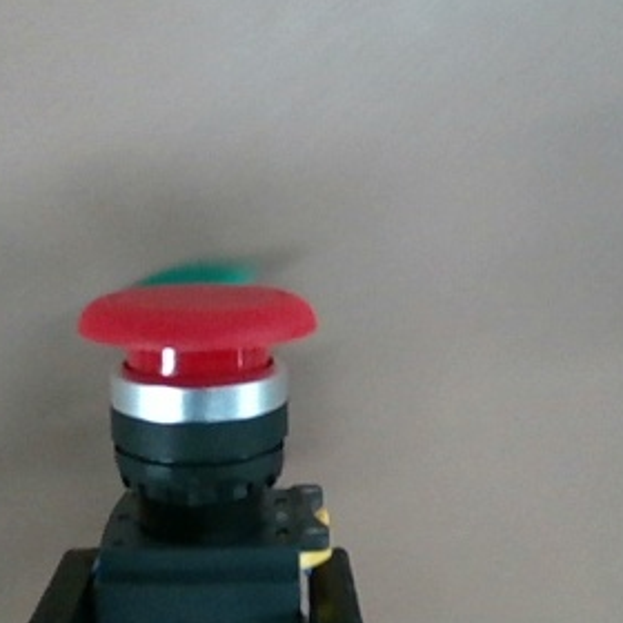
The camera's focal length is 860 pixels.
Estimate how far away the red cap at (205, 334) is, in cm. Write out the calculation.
True size ~ 3.8 cm
Edges: (83, 334), (305, 334)
Size in the image = 305 - 83 = 222 px
Distance from the camera = focal length * true size / size in the image = 860 * 3.8 / 222 = 14.7 cm
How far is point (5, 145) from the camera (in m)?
0.288
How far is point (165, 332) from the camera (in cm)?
13.7
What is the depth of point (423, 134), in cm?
29.1
